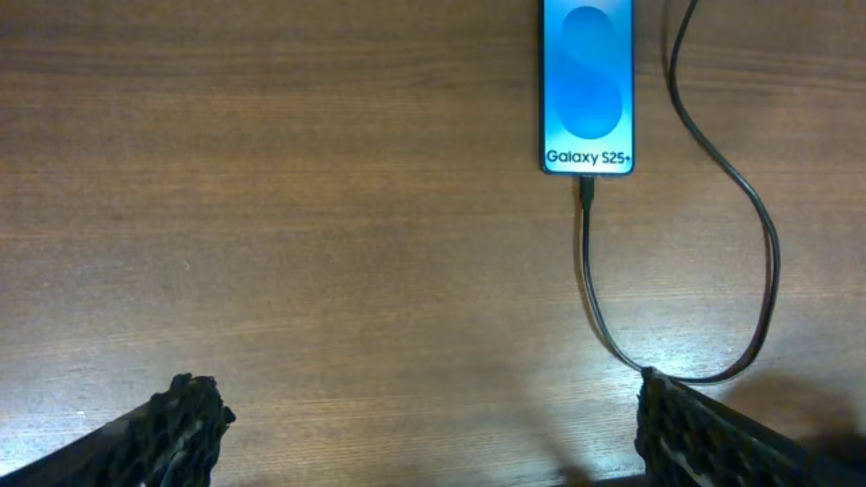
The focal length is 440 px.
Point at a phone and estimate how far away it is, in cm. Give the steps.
Pixel: (587, 26)
Edges: (541, 87), (633, 87)
Size in the image = 633 - 541 = 92 px
Physical size ≈ 7.4 cm
Depth = focal length · physical size / size in the image = 440 · 7.4 / 92 = 35.4 cm
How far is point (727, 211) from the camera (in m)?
0.363
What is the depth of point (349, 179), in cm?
31.5
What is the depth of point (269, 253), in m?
0.305
